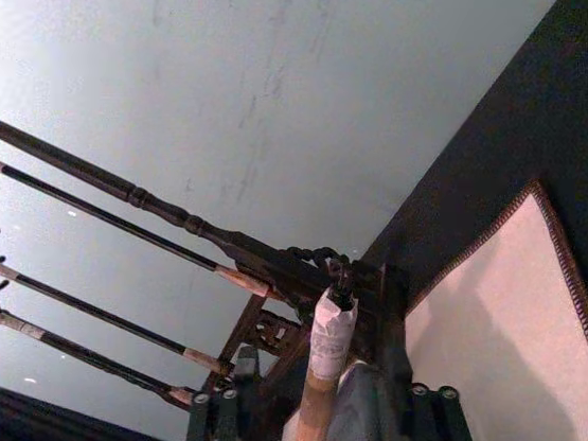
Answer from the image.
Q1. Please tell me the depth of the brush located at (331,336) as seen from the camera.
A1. around 14.0 cm

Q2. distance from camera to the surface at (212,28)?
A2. around 37.0 cm

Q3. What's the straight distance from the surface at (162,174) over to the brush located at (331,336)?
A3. around 39.5 cm

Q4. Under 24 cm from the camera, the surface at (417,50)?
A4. no

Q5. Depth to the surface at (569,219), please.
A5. around 18.6 cm

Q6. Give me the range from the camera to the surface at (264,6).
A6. around 34.9 cm

